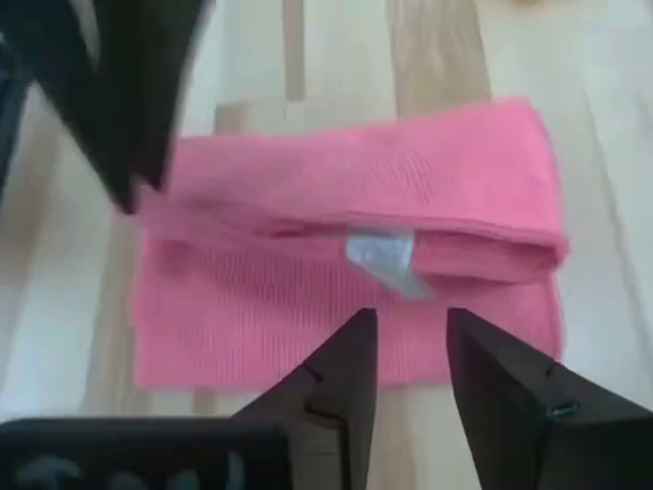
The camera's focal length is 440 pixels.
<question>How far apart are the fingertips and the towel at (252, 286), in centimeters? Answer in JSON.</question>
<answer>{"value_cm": 8.9}</answer>
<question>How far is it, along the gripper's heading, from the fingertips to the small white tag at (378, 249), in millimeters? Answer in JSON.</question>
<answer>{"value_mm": 26}</answer>
